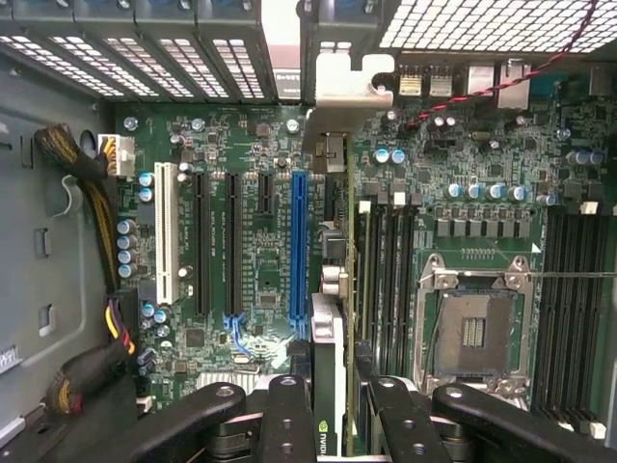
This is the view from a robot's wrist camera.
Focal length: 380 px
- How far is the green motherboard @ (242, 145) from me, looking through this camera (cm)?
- 23.6 cm
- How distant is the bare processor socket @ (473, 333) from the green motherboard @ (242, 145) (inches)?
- 7.6 in
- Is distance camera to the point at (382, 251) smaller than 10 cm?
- no
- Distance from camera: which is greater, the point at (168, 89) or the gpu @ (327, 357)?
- the point at (168, 89)
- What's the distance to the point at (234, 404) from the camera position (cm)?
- 9.5 cm
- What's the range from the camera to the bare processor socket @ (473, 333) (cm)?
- 24.8 cm
